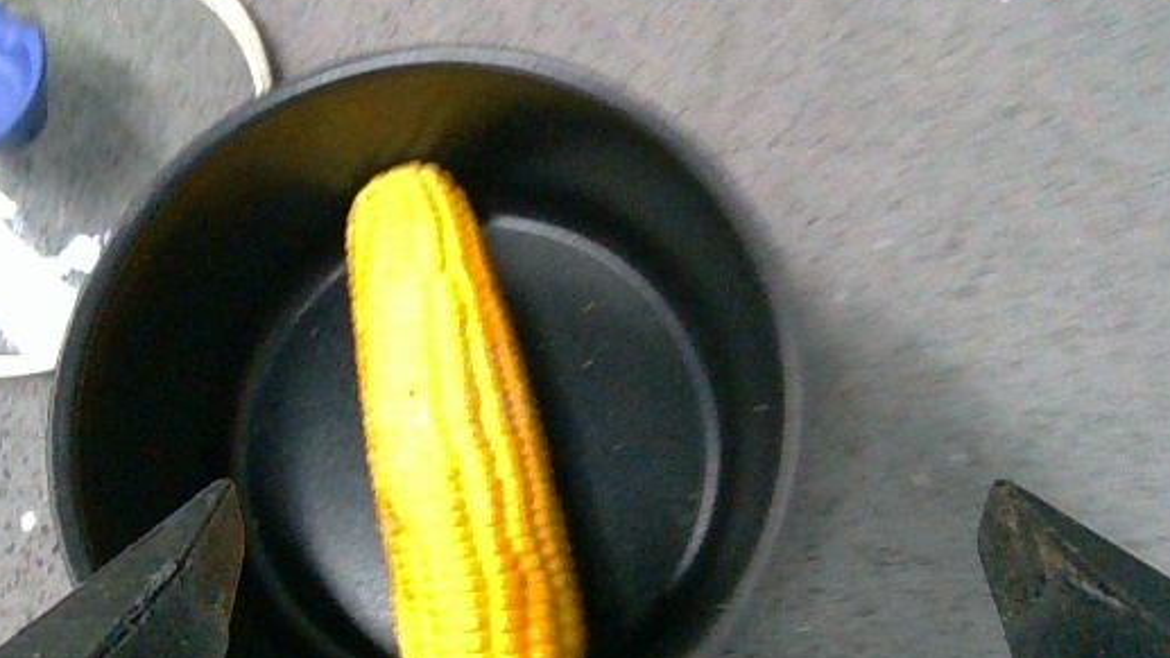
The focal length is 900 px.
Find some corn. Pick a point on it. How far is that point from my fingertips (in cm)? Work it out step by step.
Where the fingertips would meet: at (589, 504), depth: about 10.0 cm
Corn: at (476, 541), depth: about 21.7 cm
Ahead = object depth - fingertip depth = 21.7 - 10.0 = 11.7 cm
Right of the fingertips: about -1.8 cm
Down from the fingertips: about 3.5 cm
Total distance = sqrt(ahead^2 + right^2 + down^2) = sqrt(11.7^2 + (-1.8)^2 + 3.5^2) = 12.3 cm
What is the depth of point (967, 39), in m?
0.30
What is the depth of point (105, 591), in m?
0.08
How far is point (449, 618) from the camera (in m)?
0.21
